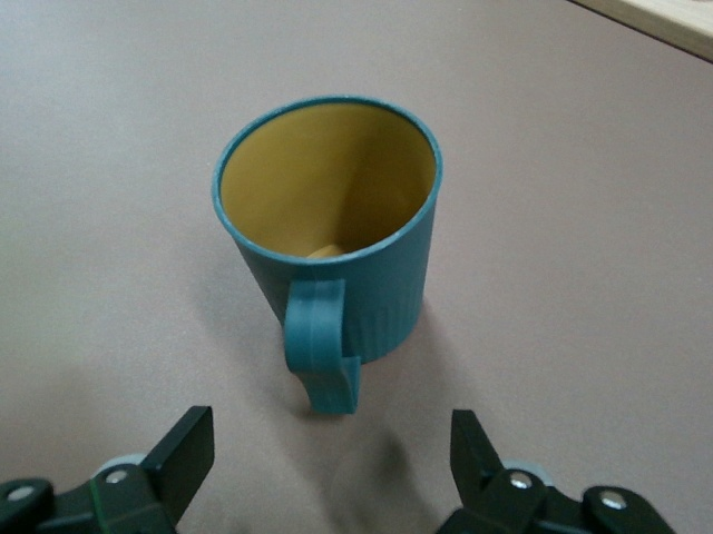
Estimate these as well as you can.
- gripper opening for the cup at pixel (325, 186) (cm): 6.8
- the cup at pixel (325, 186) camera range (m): 0.206
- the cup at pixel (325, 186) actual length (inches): 4.5
